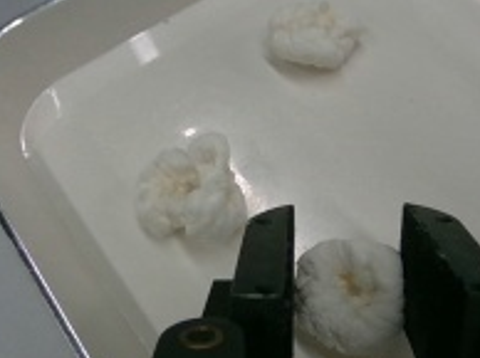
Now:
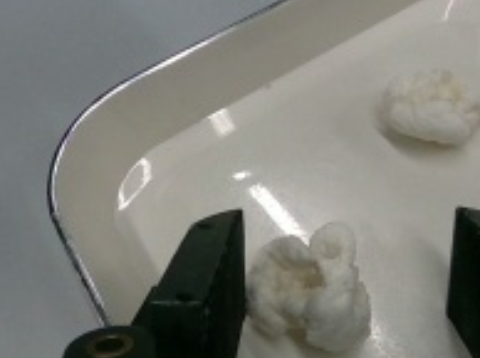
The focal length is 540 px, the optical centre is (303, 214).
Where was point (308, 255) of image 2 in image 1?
[187, 162]
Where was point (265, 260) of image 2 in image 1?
[153, 170]
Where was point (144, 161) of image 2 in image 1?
[48, 93]
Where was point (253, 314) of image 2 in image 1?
[142, 218]
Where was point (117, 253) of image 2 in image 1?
[22, 175]
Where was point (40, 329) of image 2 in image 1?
out of view
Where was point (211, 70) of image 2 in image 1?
[107, 5]
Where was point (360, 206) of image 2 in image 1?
[244, 124]
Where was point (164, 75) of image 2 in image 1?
[60, 10]
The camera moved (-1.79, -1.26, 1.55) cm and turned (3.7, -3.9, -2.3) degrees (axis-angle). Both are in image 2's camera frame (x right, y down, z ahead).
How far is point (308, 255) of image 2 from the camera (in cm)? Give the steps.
In image 1: (187, 162)
Lens distortion: small
Corrected for the turn = (187, 162) rotated by (-3.7, 3.9, 2.3) degrees = (227, 194)
Parallax in x = 227 − 308 = -81 px
Pixels from centre = 227 − 303 = -76 px
Depth = (focal length × move right − pixels from centre × move ahead) / parallax = (540 × (-1.79) − (-76) × 1.55) / (-81) = (-966.6 − (-117.8)) / (-81) = -848.8 / (-81) = 10.5 cm
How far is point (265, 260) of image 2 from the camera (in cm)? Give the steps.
In image 1: (153, 170)
Lens distortion: small
Corrected for the turn = (153, 170) rotated by (-3.7, 3.9, 2.3) degrees = (194, 200)
Parallax in x = 194 − 265 = -71 px
Pixels from centre = 194 − 303 = -109 px
Depth = (focal length × move right − pixels from centre × move ahead) / parallax = (540 × (-1.79) − (-109) × 1.55) / (-71) = (-966.6 − (-168.95)) / (-71) = -797.65 / (-71) = 11.2 cm
